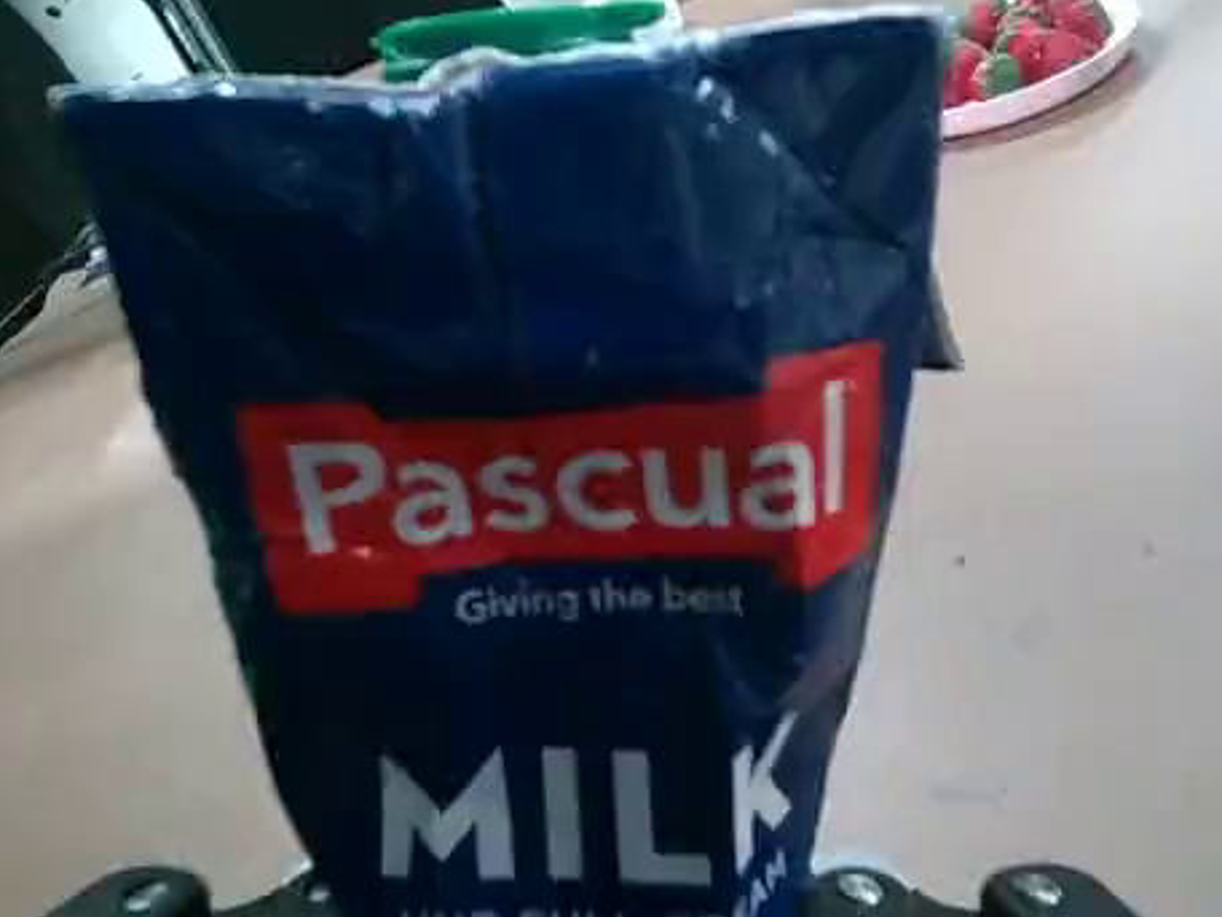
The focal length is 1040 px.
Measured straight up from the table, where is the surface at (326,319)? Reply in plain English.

Its height is 22.0 centimeters.

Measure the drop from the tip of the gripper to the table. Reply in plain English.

The tips are 12.3 centimeters up.

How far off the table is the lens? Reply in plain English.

It's 24.3 centimeters up.

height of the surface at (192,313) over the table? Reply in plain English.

It's 22.4 centimeters up.

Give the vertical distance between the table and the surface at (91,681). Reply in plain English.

It's 0.0 centimeters up.

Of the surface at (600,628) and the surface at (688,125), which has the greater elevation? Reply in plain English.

The surface at (688,125) is higher.

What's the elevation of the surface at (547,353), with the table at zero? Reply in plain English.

It's 21.3 centimeters up.

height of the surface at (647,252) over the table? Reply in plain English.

It's 21.7 centimeters up.

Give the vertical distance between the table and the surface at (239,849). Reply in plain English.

It's 0.0 centimeters up.

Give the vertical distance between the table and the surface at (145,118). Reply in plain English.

It's 23.6 centimeters up.

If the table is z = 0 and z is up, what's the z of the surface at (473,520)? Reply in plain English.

It's 20.3 centimeters up.

